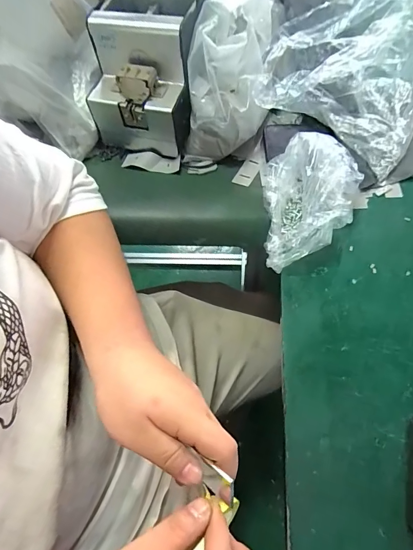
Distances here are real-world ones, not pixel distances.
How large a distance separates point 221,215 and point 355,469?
1.073 ft

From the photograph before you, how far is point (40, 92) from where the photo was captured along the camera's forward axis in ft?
1.601

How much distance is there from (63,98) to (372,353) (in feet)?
1.697

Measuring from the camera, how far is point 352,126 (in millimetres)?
493

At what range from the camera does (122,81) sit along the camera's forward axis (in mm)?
461

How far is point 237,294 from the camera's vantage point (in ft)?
1.986

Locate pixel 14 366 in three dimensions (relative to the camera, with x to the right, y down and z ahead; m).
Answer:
(-0.140, 0.067, 0.245)

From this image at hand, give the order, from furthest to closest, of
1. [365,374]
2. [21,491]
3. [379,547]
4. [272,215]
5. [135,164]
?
[135,164], [272,215], [365,374], [379,547], [21,491]

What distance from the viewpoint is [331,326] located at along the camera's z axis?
0.387 m

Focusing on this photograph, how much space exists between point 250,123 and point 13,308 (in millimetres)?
377

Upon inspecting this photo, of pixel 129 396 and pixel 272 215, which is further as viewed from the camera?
pixel 272 215

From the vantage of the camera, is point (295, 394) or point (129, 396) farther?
point (295, 394)

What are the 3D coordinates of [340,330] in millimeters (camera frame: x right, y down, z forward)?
(150, 63, 385)

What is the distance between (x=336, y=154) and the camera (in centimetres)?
41.9

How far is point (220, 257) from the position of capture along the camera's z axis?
3.800 feet

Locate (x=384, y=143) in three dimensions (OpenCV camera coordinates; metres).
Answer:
(0.246, -0.181, 0.495)

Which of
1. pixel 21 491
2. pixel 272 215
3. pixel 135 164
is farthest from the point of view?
pixel 135 164

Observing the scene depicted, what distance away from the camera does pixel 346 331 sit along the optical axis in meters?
0.384

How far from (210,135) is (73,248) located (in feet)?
0.840

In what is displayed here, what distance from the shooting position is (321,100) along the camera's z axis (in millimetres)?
491

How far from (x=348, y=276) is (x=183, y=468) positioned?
0.291 meters

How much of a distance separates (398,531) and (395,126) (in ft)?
1.642

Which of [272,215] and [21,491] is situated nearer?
[21,491]
